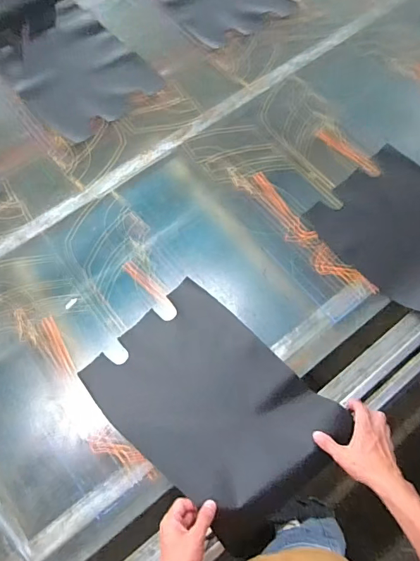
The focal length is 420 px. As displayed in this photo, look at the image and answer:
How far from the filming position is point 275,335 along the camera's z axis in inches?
33.54

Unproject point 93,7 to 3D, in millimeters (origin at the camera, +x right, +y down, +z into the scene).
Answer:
(-341, -796, 1259)

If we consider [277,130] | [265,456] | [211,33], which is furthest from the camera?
[211,33]

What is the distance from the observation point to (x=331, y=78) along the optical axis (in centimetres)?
117.1

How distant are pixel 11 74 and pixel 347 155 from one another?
900 millimetres

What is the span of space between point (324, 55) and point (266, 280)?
0.674 m

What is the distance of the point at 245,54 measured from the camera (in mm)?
1179

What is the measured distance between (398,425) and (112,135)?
1355 millimetres

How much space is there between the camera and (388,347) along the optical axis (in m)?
0.846

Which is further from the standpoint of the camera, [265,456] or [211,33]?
[211,33]

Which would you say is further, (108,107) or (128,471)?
(108,107)

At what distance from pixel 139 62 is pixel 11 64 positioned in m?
0.348

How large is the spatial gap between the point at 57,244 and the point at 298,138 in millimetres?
626

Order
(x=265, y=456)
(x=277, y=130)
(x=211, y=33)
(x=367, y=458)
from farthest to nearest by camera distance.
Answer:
(x=211, y=33) > (x=277, y=130) > (x=265, y=456) > (x=367, y=458)

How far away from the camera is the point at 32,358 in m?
0.816

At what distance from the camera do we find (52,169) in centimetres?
99.9

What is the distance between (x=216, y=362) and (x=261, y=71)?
80.4 centimetres

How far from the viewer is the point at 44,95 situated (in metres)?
1.095

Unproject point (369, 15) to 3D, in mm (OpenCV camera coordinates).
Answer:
(456, -759, 1264)

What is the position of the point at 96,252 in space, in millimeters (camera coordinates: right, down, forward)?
(-247, -58, 914)

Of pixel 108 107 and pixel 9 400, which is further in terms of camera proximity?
pixel 108 107

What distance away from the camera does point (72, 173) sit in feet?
3.287

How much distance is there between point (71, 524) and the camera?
699mm
